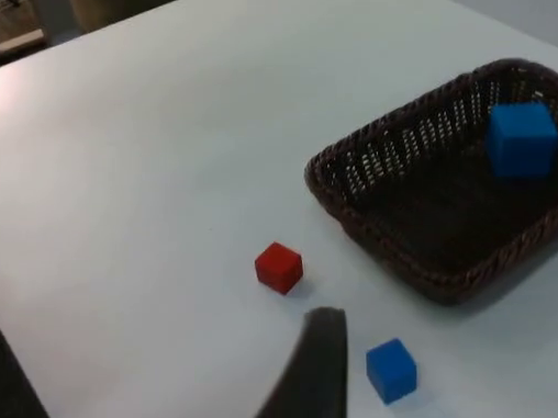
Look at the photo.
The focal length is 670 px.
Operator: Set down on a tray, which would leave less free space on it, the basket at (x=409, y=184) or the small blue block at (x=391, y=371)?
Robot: the basket
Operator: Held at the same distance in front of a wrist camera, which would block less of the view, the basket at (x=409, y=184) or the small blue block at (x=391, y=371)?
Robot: the small blue block
